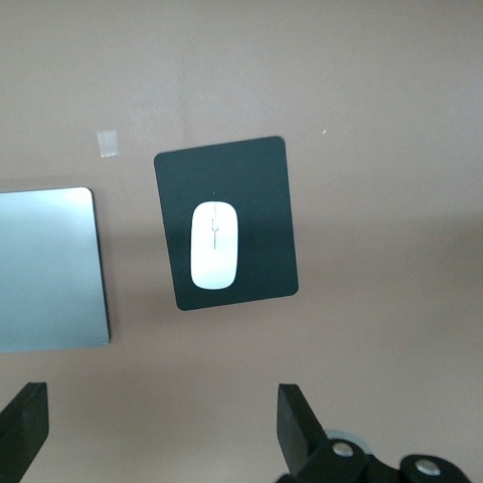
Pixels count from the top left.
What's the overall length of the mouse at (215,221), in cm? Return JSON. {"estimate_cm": 11.4}
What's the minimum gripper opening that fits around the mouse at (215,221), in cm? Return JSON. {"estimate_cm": 5.9}
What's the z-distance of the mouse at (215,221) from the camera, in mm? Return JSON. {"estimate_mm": 490}
